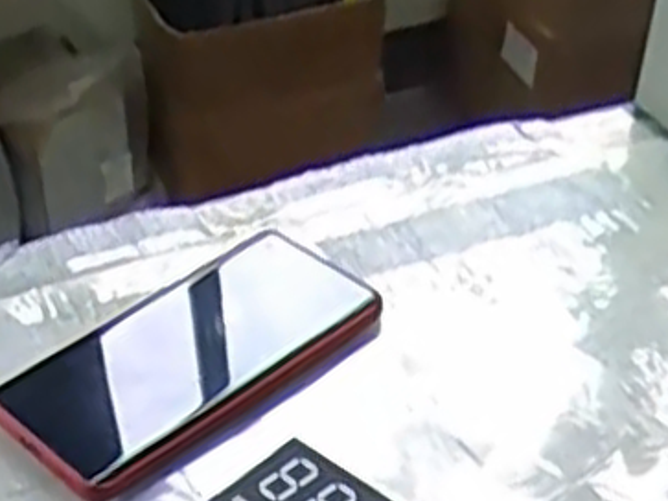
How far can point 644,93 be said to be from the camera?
71.3cm

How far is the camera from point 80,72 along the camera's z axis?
1.826 meters

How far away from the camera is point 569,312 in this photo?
0.619 m

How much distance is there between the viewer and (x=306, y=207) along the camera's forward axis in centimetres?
63.3

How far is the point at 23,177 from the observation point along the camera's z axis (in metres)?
1.843

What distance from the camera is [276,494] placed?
1.495ft

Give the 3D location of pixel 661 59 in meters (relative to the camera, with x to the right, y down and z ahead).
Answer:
(0.176, -0.102, 0.698)

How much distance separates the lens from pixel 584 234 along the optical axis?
2.023 ft

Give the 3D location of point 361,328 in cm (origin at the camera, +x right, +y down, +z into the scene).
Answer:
(1.2, 3.5, 53.4)

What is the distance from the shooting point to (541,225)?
2.007 feet

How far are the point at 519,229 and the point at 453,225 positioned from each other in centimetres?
3.3

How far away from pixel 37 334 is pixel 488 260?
22.2cm

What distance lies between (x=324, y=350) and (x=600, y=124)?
0.273 metres

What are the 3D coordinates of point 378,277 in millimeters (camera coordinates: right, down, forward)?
(20, 13, 571)

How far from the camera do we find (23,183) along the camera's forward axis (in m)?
1.858
